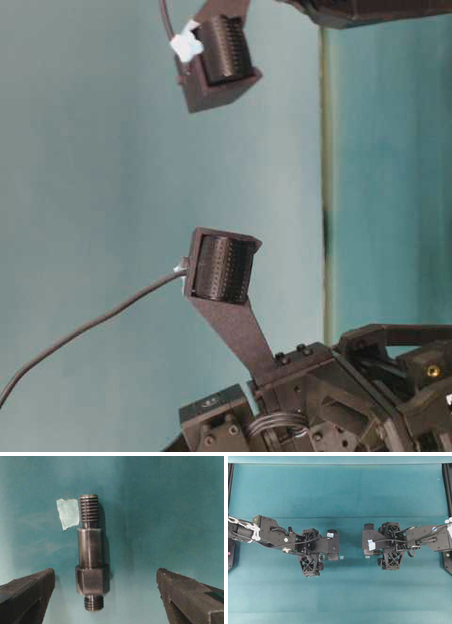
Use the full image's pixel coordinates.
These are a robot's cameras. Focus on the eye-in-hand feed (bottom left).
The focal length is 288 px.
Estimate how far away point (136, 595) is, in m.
0.171
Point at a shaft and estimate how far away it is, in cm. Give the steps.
Position in the image: (90, 551)
Opposite edges: (92, 494), (92, 611)
Apparent size = 611 − 494 = 117 px
Actual size ≈ 6.2 cm
Depth = focal length × actual size ÷ apparent size = 288 × 6.2 ÷ 117 = 15.3 cm
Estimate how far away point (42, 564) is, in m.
0.159
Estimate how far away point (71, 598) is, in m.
0.167
